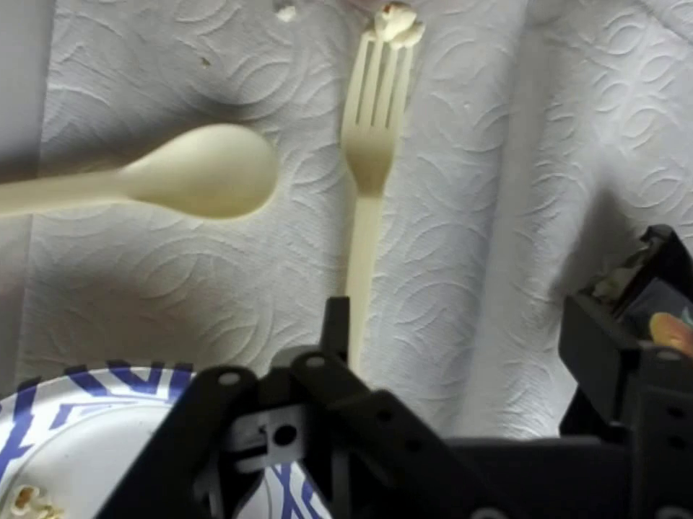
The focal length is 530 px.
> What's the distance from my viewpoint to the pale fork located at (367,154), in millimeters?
215 mm
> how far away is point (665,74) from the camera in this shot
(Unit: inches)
9.7 in
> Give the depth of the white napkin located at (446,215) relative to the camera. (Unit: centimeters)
22.7 cm
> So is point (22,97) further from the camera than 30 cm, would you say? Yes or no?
No
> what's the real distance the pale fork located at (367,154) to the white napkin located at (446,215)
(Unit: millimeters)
44 mm
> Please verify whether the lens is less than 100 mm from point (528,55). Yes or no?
No
